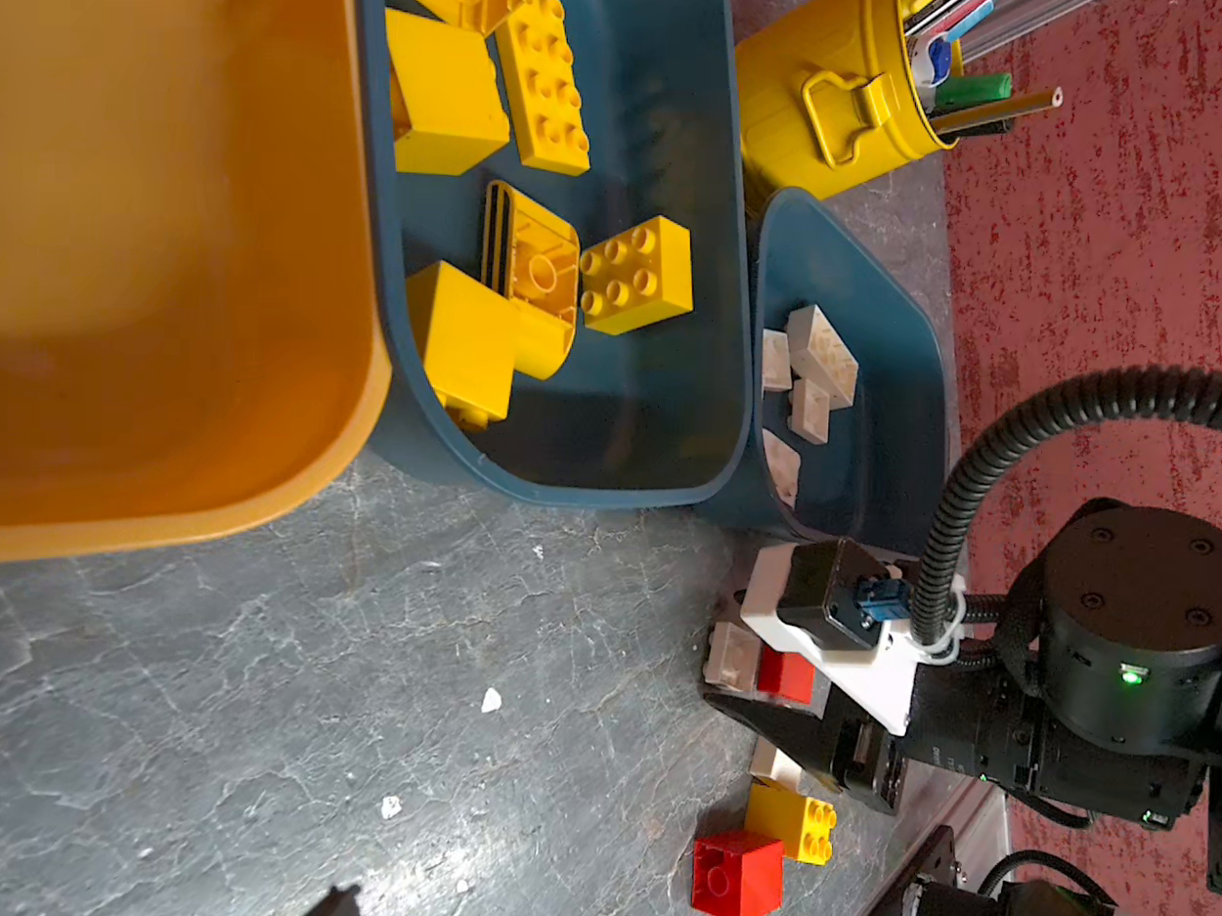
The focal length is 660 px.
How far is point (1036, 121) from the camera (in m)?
0.695
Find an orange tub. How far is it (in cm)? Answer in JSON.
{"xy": [73, 344], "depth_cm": 16.6}
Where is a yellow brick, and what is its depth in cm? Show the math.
Location: (790, 816)
Edge pixels: (747, 812), (830, 835)
Span in pixels = √((830 − 747)² + (835 − 812)²) = 86 px
Physical span ≈ 4.8 cm
Depth = focal length × physical span ÷ span in pixels = 660 × 4.8 ÷ 86 = 36.8 cm
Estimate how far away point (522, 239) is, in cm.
24.7
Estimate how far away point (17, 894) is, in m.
0.158
